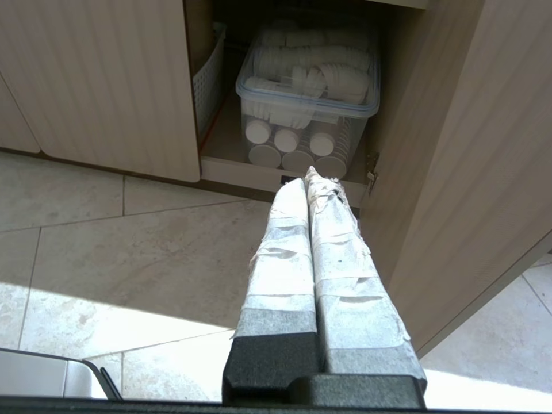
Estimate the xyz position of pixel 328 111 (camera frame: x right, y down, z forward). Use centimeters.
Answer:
(10.6, -19.5, 75.8)

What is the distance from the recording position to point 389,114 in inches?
30.16

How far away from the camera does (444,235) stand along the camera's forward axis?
0.477 meters

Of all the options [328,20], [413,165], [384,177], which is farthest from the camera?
[328,20]

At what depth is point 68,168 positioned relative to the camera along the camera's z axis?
100.0 cm

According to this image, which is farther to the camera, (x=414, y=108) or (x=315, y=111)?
(x=315, y=111)

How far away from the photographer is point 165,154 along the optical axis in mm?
882

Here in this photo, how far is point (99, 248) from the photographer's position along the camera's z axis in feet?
2.811

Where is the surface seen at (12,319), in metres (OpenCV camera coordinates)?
(-0.529, 0.226, 0.732)

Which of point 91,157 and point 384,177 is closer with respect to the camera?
point 384,177

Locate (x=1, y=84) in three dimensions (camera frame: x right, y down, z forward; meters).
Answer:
(-0.603, -0.268, 0.802)

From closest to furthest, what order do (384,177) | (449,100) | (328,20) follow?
(449,100)
(384,177)
(328,20)

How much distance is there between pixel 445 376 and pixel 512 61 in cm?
61.2

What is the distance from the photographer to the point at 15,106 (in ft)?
2.776

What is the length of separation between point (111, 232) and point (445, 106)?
0.762 meters

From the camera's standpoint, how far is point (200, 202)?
3.183ft

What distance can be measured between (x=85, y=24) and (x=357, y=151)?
64.4cm

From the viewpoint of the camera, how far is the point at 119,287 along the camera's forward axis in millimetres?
797

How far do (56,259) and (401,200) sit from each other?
749 mm

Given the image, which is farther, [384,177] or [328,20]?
[328,20]

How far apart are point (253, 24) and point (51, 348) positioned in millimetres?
978

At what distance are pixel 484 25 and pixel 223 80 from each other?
84.7cm

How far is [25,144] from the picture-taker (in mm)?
943
